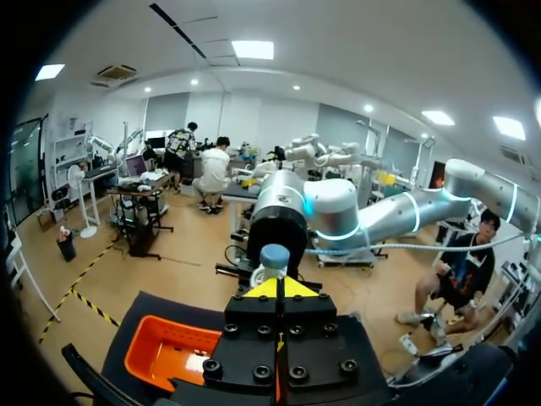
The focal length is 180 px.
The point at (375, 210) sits 0.4 m from the camera.
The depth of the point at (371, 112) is 3.8 m.
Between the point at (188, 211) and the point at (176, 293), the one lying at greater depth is the point at (188, 211).
